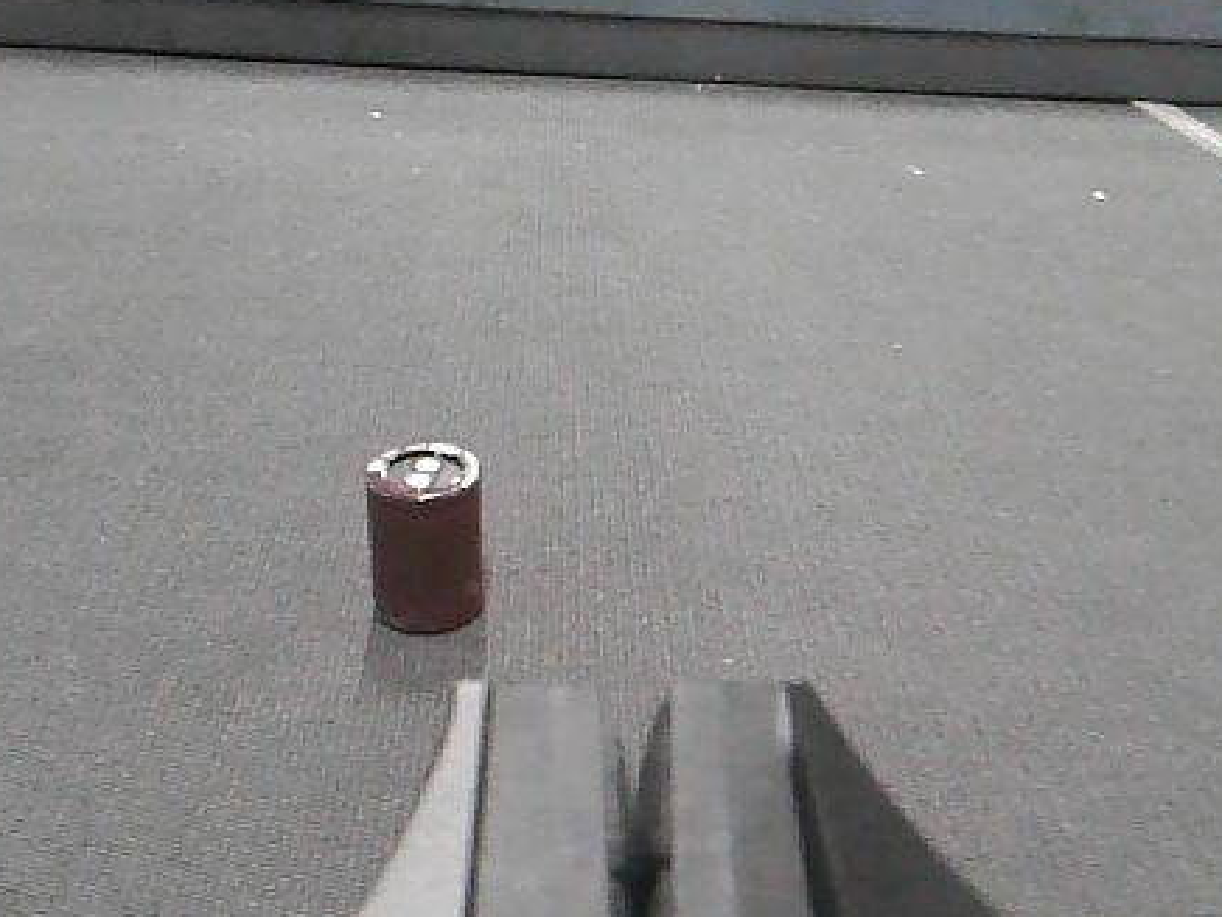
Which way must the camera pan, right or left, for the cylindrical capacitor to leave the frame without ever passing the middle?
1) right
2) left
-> 1)
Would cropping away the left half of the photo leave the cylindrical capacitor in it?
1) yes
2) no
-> 2)
